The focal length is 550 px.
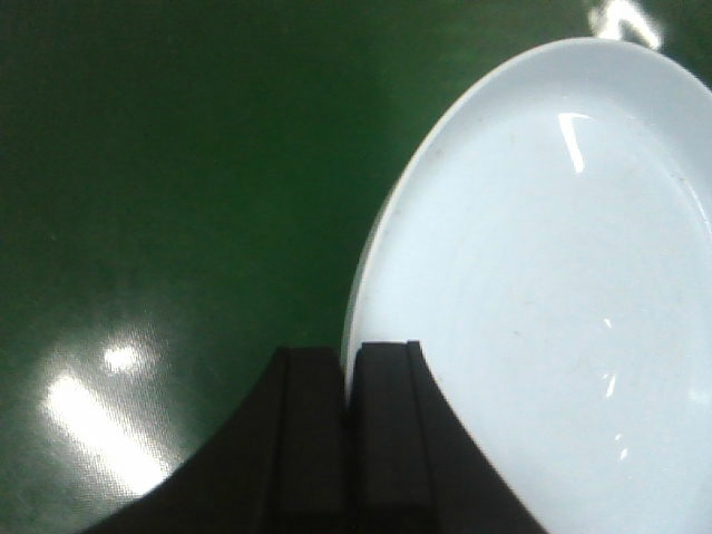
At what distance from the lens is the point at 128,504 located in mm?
223

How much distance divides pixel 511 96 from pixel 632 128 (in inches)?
2.20

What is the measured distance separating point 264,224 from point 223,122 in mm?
63

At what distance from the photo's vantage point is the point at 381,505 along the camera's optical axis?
0.073m

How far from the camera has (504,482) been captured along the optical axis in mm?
77

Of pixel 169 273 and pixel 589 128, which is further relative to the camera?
pixel 169 273

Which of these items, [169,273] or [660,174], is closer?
[660,174]

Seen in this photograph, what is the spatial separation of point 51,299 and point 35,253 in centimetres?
2.4

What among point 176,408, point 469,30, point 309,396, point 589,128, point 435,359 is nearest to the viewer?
point 309,396

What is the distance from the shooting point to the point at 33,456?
241mm

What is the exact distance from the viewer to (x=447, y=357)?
0.154m

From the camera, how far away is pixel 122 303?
262 mm

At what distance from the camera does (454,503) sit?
0.072m

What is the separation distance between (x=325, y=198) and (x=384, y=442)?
226 millimetres

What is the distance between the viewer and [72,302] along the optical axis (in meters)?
0.257

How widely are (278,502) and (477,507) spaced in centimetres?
2.5

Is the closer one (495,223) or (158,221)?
(495,223)

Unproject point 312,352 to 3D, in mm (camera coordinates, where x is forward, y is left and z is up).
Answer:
(110, 9, -17)

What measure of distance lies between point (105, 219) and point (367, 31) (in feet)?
0.622

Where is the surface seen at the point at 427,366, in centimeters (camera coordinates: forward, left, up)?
(10.7, -1.4, -1.9)

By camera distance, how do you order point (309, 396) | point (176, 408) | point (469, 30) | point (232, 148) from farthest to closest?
point (469, 30) > point (232, 148) > point (176, 408) > point (309, 396)

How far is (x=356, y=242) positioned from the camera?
0.969 feet

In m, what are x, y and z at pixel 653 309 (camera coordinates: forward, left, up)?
(0.193, -0.102, -0.014)
